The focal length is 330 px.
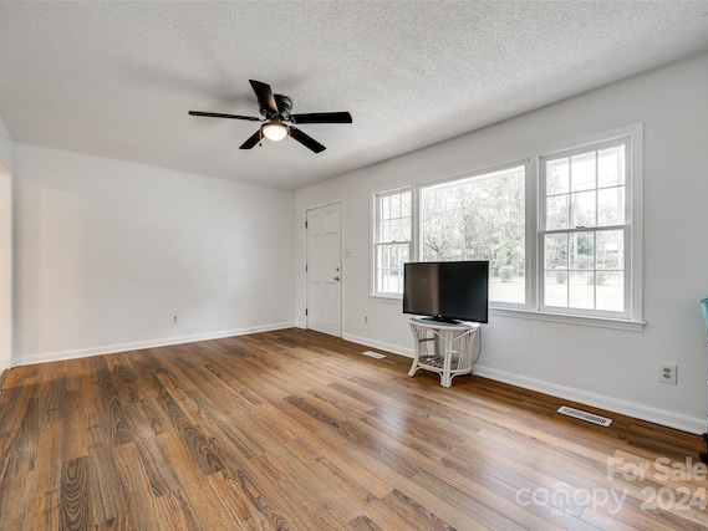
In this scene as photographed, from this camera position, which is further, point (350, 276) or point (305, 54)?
point (350, 276)

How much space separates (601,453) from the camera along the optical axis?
6.79ft

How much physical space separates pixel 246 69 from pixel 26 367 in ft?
13.2

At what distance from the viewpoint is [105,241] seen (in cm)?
406

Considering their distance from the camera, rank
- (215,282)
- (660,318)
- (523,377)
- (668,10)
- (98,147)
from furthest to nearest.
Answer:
(215,282) > (98,147) > (523,377) > (660,318) > (668,10)

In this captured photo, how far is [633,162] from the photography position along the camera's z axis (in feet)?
8.38

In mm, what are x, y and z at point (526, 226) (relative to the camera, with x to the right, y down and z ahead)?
(1579, -354, 3098)

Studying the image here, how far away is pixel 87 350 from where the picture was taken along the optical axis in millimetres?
3907

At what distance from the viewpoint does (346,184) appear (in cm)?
502

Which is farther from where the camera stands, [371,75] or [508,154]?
[508,154]

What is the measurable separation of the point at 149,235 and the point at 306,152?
2513mm

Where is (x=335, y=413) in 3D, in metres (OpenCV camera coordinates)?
(-0.15, 1.15, 2.53)

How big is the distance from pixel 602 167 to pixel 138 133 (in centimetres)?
437

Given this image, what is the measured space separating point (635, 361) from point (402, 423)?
5.93 ft

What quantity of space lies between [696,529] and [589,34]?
2.62m

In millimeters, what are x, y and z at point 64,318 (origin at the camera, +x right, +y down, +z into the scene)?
(-3528, 651, 3772)

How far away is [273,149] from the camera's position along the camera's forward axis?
386 centimetres

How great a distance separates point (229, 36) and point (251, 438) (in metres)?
2.57

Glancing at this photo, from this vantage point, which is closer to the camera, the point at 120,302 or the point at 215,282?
the point at 120,302

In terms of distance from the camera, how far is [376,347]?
4519mm

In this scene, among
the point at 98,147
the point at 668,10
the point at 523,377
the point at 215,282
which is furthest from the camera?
the point at 215,282

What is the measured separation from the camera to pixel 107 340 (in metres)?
4.06

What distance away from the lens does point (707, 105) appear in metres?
2.30
